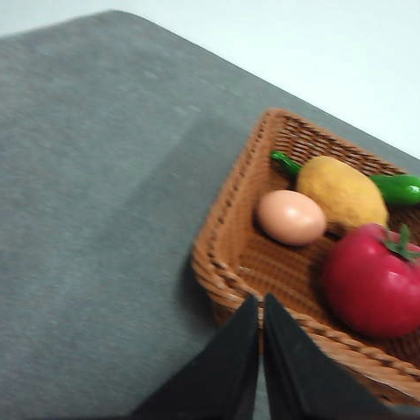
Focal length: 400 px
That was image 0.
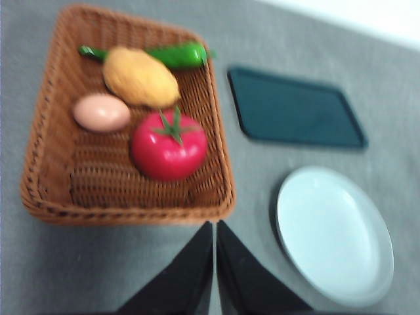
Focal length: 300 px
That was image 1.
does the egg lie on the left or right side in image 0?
right
